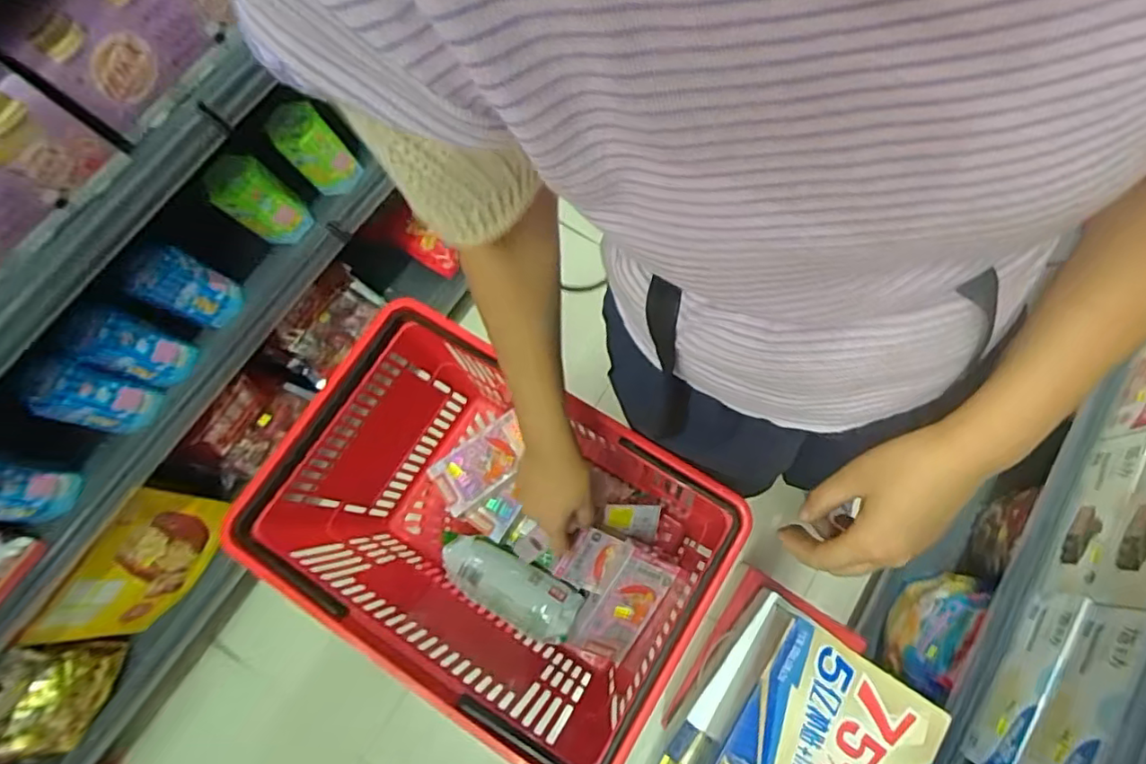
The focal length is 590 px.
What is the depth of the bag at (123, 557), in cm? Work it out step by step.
Edge pixels: (16, 643), (228, 504)
Physical span ≈ 41.7 cm
Span in the image = √((228 - 16)² + (643 - 504)²) = 254 px
Distance from the camera = focal length × physical span / span in the image = 590 × 41.7 / 254 = 96.9 cm
